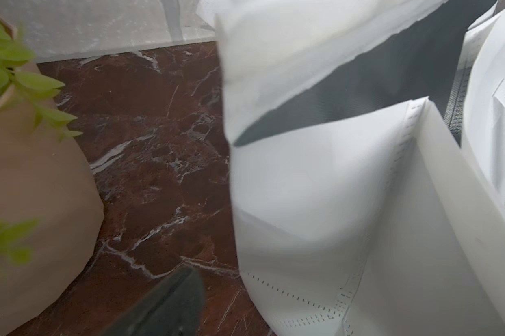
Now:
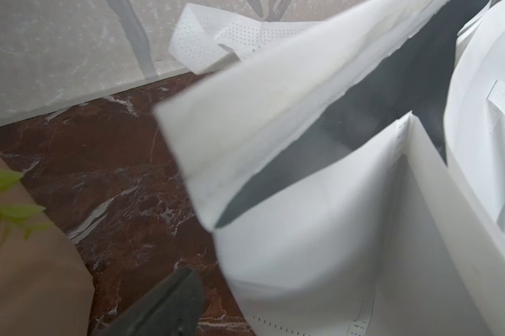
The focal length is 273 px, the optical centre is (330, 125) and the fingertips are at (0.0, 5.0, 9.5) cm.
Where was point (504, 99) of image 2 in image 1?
out of view
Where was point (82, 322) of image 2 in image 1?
[90, 242]
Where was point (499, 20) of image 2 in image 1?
out of view
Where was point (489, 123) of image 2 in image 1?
[492, 119]
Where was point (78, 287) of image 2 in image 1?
[91, 209]
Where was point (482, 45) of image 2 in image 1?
[495, 44]
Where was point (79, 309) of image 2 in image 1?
[89, 229]
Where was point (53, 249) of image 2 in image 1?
[76, 167]
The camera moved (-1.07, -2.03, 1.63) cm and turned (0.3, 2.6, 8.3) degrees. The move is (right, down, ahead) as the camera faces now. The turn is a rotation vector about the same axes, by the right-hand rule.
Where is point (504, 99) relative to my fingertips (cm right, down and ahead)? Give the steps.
Match in image 1: out of view, so can't triangulate
Depth by eye ≈ 19.9 cm
Right of the camera ≈ 12.7 cm
Down from the camera ≈ -1.7 cm
From the fingertips = (right, down, depth) - fingertips = (12.7, -1.7, 19.9) - (0.0, 5.0, 9.5) = (12.7, -6.7, 10.4) cm
If I closed now, would that point be between the fingertips? no
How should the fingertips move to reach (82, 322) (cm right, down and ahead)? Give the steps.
Match in image 1: (90, 242)
Lens distortion: small, but non-square pixels can throw off triangulation
Depth by eye ≈ 22.8 cm
Right of the camera ≈ -20.8 cm
Down from the camera ≈ 15.5 cm
From the fingertips = (right, down, depth) - fingertips = (-20.8, 15.5, 22.8) - (0.0, 5.0, 9.5) = (-20.8, 10.5, 13.3) cm
If I closed now, would that point be between the fingertips? no
